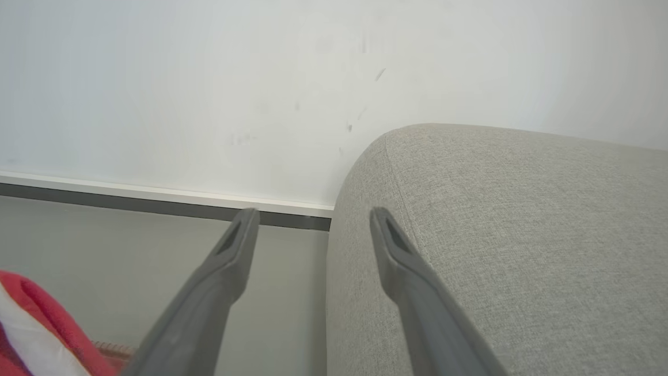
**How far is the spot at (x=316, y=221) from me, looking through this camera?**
60 cm

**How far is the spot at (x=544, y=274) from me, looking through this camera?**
16 cm

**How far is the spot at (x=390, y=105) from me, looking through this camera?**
47 cm

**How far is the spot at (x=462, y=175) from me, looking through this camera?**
24 cm

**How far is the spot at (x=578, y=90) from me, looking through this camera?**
45 cm

